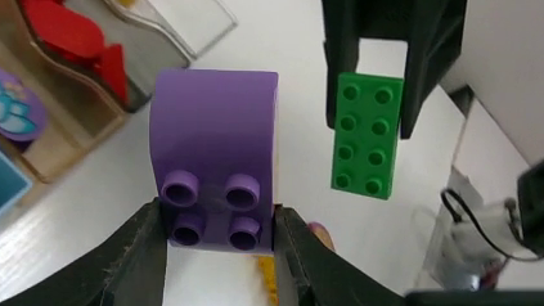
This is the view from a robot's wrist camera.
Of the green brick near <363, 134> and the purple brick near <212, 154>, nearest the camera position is the purple brick.
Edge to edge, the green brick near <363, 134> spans 32 millimetres.
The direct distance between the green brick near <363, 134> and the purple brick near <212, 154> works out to 149 millimetres.
